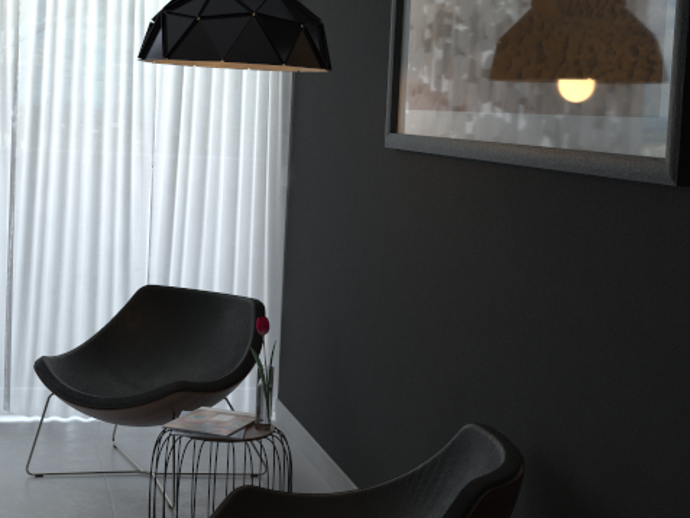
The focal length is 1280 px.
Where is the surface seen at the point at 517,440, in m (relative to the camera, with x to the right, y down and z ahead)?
(0.43, 0.46, 3.23)

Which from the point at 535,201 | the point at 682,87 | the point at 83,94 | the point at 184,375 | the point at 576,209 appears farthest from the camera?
the point at 83,94

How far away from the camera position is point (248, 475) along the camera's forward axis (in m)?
5.04

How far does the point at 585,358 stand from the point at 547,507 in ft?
1.35

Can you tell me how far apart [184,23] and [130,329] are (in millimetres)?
1880

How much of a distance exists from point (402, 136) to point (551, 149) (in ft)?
3.81

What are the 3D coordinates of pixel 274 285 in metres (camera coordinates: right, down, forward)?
(-0.33, 0.12, 5.93)

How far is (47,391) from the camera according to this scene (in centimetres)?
570

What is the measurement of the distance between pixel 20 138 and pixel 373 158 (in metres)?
1.85

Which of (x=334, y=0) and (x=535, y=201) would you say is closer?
(x=535, y=201)

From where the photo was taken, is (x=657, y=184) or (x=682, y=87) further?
(x=657, y=184)

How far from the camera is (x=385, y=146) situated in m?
4.29

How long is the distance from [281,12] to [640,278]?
1.56 m

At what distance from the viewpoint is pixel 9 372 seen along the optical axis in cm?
567

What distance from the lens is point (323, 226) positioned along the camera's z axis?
17.1ft

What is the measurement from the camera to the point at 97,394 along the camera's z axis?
4936mm

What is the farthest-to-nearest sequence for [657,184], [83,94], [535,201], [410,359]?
[83,94]
[410,359]
[535,201]
[657,184]

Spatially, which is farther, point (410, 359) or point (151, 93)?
point (151, 93)

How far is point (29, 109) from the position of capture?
5578 millimetres

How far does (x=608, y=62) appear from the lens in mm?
2767

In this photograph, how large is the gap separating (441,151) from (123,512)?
179cm

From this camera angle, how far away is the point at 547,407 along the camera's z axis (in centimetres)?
306

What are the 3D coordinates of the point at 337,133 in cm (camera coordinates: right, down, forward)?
(-3, -49, 503)
